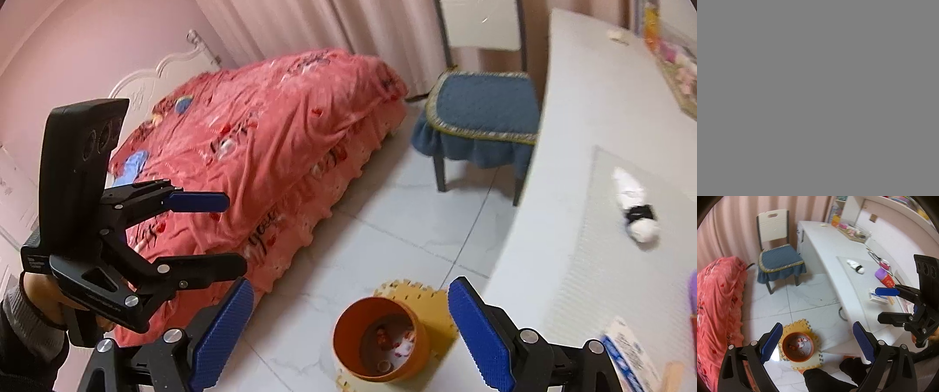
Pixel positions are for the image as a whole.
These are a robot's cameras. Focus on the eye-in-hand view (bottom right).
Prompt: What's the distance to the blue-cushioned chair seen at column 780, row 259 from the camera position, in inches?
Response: Approx. 31.8 in.

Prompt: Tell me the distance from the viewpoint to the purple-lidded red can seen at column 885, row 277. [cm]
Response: Approx. 38.5 cm.

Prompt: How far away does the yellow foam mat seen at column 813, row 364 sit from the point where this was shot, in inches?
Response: Approx. 27.6 in.

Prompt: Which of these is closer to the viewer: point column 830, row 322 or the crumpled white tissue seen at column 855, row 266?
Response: The crumpled white tissue seen at column 855, row 266.

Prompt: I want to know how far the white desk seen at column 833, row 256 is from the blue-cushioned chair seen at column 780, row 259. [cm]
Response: Approx. 59.1 cm.

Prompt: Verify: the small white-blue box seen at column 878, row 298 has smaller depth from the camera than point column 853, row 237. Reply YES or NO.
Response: YES.

